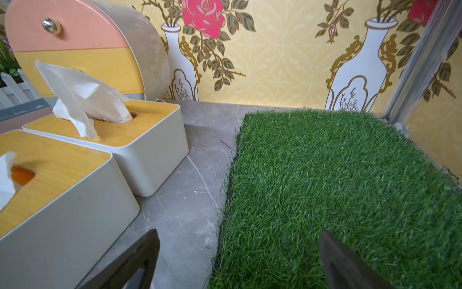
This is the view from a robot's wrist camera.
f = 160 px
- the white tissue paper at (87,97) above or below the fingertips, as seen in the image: above
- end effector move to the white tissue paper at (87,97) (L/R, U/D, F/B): 18.7 cm to the left; 4.7 cm up; 14.0 cm forward
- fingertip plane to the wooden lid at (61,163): 9.1 cm
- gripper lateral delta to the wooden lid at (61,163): 19.9 cm to the left
